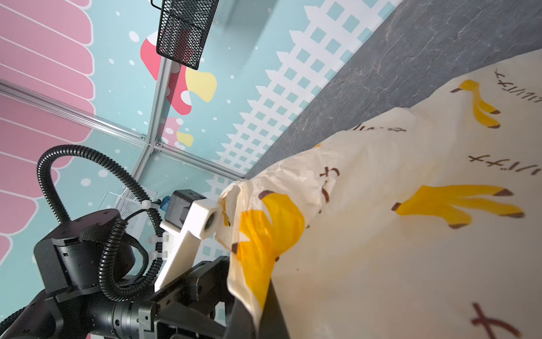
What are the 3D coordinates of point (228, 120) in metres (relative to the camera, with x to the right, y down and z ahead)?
(-0.155, -0.168, 0.798)

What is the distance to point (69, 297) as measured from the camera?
206mm

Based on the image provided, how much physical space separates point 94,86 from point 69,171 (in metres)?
0.28

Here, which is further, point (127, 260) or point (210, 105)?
point (210, 105)

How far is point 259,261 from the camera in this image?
0.279 feet

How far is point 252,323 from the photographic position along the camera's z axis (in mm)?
68

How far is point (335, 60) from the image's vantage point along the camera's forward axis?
0.61 m

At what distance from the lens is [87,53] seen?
617 mm

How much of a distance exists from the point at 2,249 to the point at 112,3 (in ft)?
2.17

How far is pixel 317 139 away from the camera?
58.1 centimetres

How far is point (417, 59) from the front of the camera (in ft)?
1.28

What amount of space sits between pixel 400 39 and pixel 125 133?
909mm

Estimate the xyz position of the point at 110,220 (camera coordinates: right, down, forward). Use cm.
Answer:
(-16.5, 4.9, 22.0)

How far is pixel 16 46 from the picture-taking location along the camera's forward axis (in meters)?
0.60

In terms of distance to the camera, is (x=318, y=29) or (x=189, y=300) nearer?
(x=189, y=300)

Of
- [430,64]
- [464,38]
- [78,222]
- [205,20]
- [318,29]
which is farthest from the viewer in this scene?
[318,29]

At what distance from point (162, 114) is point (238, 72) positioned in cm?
34.1

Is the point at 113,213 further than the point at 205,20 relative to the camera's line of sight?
No

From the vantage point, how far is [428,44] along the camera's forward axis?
1.251ft

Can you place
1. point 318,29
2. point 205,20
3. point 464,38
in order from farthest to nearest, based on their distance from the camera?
point 318,29
point 205,20
point 464,38

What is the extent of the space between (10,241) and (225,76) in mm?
724

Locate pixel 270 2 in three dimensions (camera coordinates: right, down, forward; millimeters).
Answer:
(-3, -366, 511)

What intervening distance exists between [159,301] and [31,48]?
863 mm
